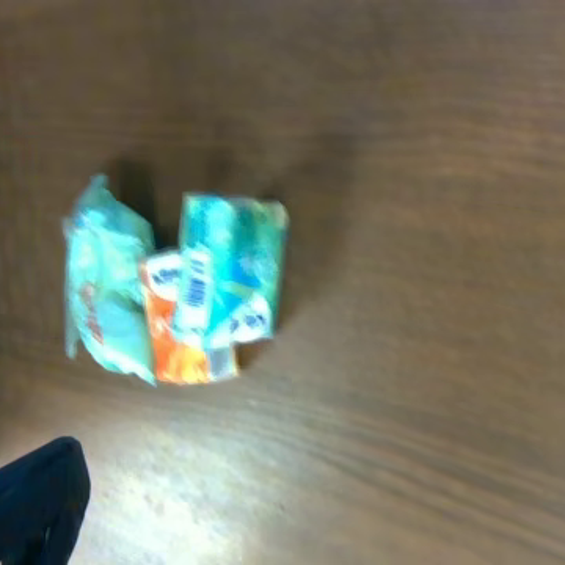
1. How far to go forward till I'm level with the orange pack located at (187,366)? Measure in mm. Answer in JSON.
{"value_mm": 169}
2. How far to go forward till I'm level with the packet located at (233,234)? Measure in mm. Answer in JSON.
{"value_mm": 155}
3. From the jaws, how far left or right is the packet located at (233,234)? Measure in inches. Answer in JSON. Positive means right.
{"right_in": -2.0}
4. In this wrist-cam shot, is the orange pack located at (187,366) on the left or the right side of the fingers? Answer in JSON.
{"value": "left"}
